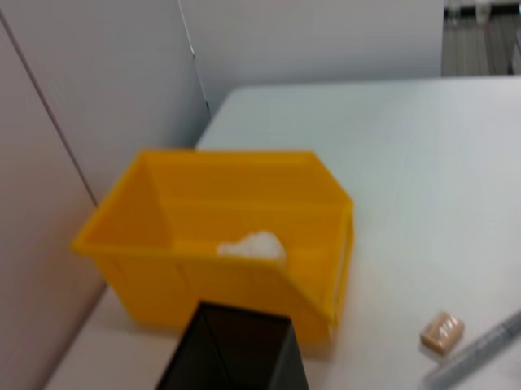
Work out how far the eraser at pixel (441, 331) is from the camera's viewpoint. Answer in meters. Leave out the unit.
0.408
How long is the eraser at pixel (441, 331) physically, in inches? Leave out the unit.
1.4
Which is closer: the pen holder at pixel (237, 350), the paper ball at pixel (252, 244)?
pen holder
